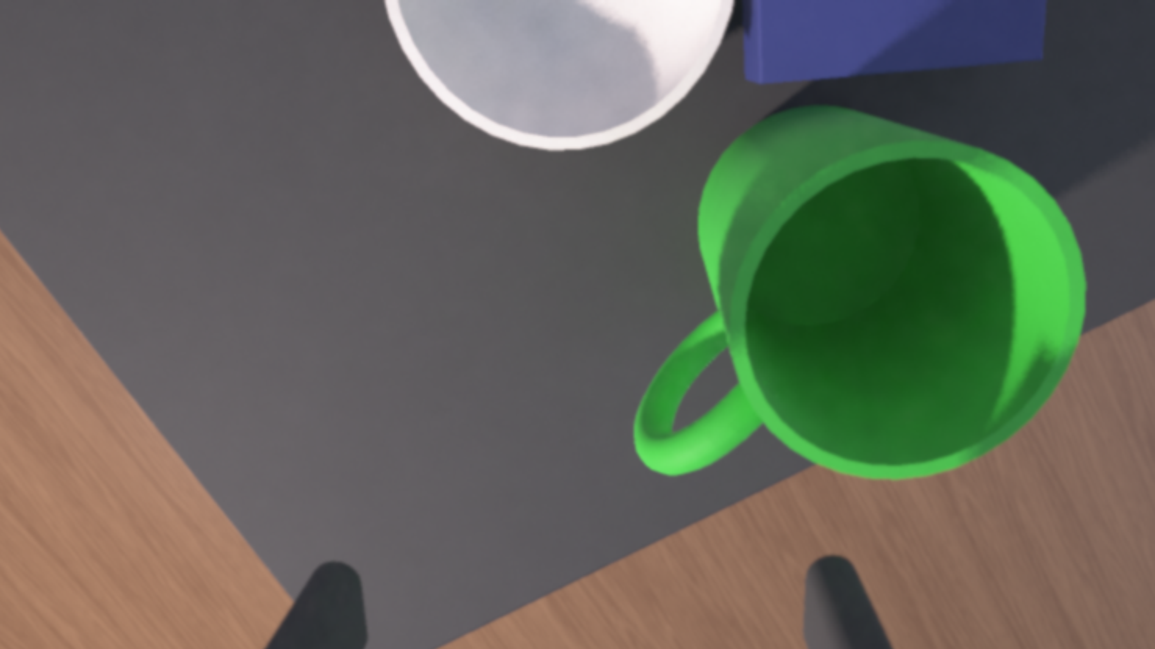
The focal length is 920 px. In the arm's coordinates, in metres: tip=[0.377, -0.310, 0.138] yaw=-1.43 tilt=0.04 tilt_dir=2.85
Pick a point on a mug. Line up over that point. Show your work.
Mug: pixel (871, 299)
Going straight down, the gripper lands at: (607, 379)
Gap right in the picture ~ 0.082 m
Gap up in the picture ~ 0.027 m
Picture right, in the arm's axes = (cos(yaw), sin(yaw)) = (cos(-1.43), sin(-1.43)) = (0.140, -0.990)
Picture up, in the arm's axes = (-sin(yaw), cos(yaw)) = (0.990, 0.140)
Move = gap right * picture right + gap up * picture up = 0.082 * (0.140, -0.990) + 0.027 * (0.990, 0.140) = (0.038, -0.077) m
New position = tip + move = (0.377, -0.310) + (0.038, -0.077) = (0.415, -0.387) m
Length of the move = sqrt(0.038**2 + (-0.077)**2) = 0.086 m
Lined up already (within 0.02 m)? 0.086 >= 0.02, so no
